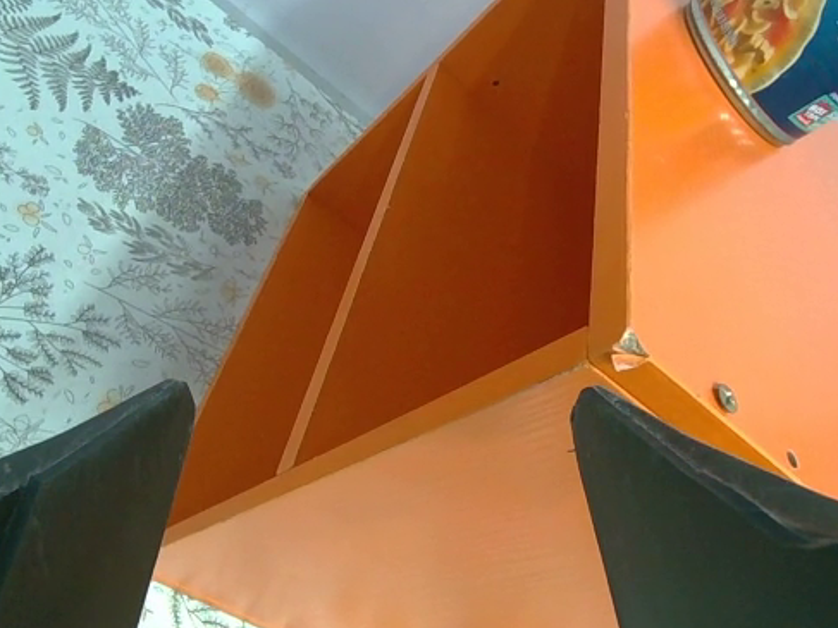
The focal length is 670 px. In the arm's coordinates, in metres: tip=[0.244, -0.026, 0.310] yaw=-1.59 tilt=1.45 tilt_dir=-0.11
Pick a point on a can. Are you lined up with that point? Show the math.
Can: at (821, 18)
Where the gripper would land if lowered straight down: (41, 582)
Offset right in the picture ~ 0.152 m
Offset up in the picture ~ 0.173 m
Picture right, in the arm's axes = (cos(yaw), sin(yaw)) = (cos(-1.59), sin(-1.59)) = (-0.019, -1.000)
Picture up, in the arm's axes = (-sin(yaw), cos(yaw)) = (1.000, -0.019)
Move = offset right * picture right + offset up * picture up = 0.152 * (-0.019, -1.000) + 0.173 * (1.000, -0.019) = (0.170, -0.155) m
Goal = tip + move = (0.244, -0.026) + (0.170, -0.155) = (0.414, -0.181) m
Distance to move = sqrt(0.170**2 + (-0.155)**2) = 0.230 m
Lined up (within 0.02 m)? 0.230 >= 0.02, so no
